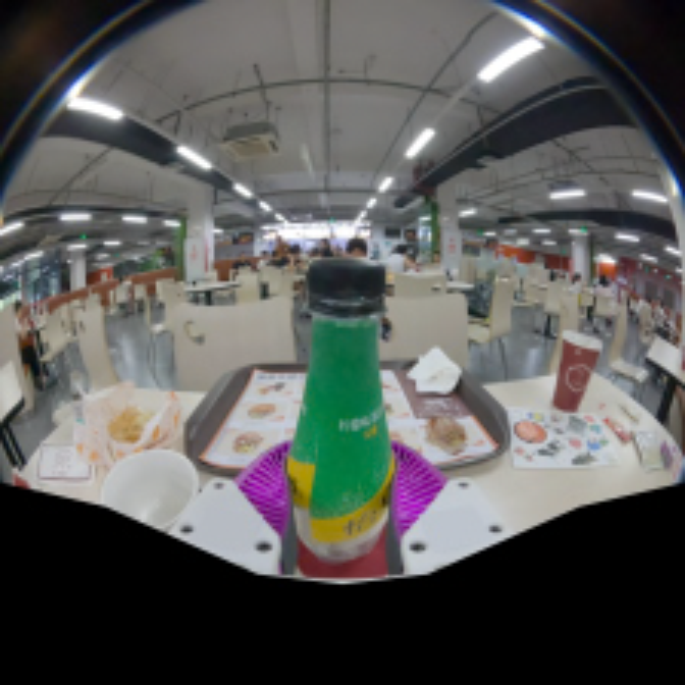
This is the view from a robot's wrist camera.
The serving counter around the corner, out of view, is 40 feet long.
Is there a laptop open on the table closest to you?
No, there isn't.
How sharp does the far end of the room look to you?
Rather blurry and low in detail.
I need to know: is the spot located at (435, 371) over 90 centimeters from the camera? (yes/no)
No
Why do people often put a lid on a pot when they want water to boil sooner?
A lid traps heat and steam, so the water warms up faster.
From this vantage point, how far off is the white paper cup located at (148, 484)? [cm] Number only.
15.4
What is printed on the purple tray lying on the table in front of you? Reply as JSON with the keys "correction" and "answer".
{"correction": "The tray is dark brown or grey, not purple.", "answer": "The sheet on it shows pictures of food."}
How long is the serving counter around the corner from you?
The serving counter is 40 feet long.
